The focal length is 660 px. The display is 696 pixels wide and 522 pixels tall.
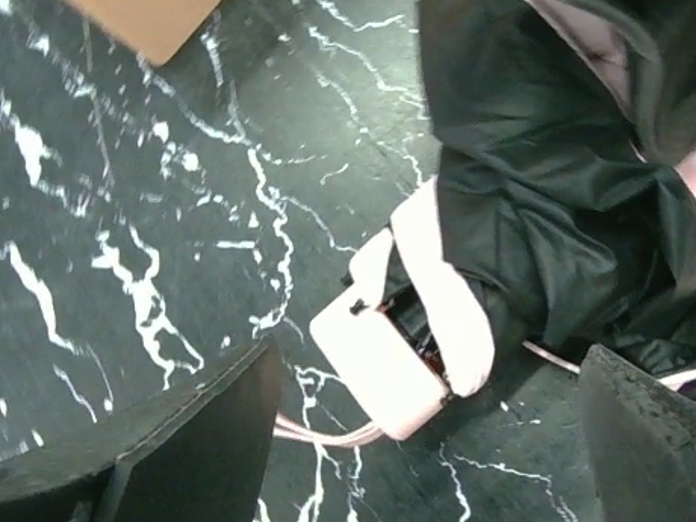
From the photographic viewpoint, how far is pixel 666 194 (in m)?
0.167

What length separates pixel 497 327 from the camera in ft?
0.629

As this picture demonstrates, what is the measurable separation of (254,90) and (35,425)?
17.8cm

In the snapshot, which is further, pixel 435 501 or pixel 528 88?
pixel 435 501

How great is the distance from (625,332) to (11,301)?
27.1cm

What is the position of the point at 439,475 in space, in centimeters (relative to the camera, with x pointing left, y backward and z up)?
(-3.6, -24.7, -8.3)

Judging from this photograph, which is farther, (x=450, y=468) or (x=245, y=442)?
(x=450, y=468)

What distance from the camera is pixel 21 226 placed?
32.6cm

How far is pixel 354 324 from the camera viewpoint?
0.697 ft

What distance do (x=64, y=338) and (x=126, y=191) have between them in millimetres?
71

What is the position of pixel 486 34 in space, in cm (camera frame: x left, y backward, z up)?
(-4.1, -19.1, 6.7)

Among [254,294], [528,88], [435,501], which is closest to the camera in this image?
[528,88]

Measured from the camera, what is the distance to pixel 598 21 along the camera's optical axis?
193 mm

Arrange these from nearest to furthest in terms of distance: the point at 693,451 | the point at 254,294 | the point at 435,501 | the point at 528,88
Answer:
the point at 693,451
the point at 528,88
the point at 435,501
the point at 254,294

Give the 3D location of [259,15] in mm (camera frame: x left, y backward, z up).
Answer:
(39, -305, 110)

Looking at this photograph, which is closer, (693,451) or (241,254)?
(693,451)

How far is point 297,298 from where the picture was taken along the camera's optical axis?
277 mm

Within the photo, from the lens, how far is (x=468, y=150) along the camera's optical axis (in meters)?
0.191

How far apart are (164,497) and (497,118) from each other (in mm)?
138

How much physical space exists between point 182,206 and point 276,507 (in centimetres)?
13.5

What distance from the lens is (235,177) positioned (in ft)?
0.968

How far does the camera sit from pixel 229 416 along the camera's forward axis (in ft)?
0.395

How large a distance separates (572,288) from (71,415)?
22.8 centimetres
